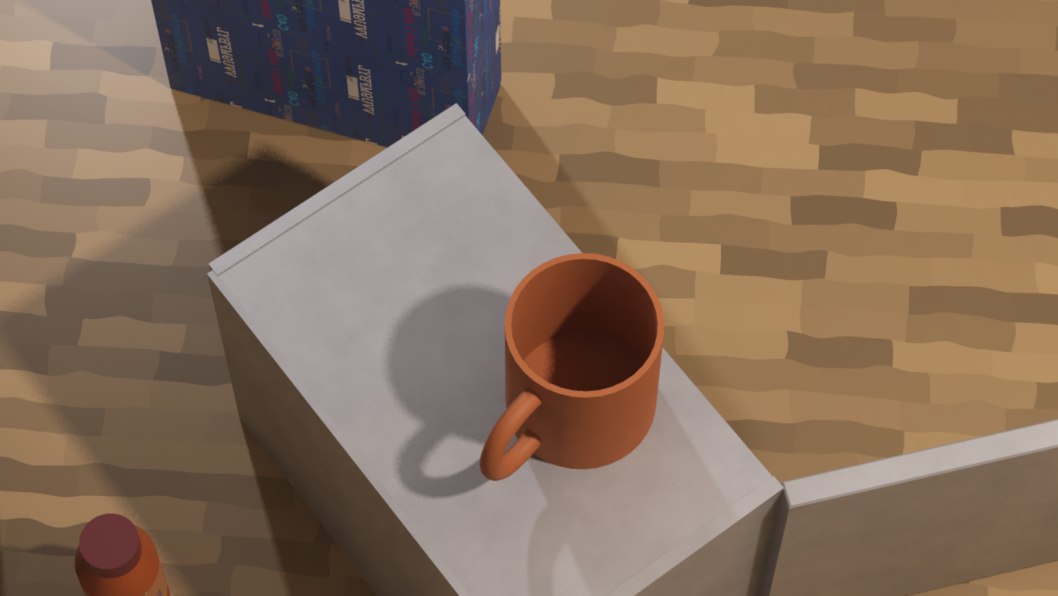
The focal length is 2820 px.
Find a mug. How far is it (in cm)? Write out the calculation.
Pixel: (577, 349)
Opposite edges: (505, 360), (657, 387)
Span in the image = √((657 - 505)² + (387 - 360)²) = 154 px
Actual span ≈ 7.3 cm
Distance from the camera = focal length · actual span / span in the image = 2820 · 7.3 / 154 = 133.7 cm
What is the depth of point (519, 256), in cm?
139.3
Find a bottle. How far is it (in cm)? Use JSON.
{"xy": [118, 560], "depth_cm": 141.7}
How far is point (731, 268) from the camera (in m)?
1.587
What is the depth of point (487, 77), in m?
1.585
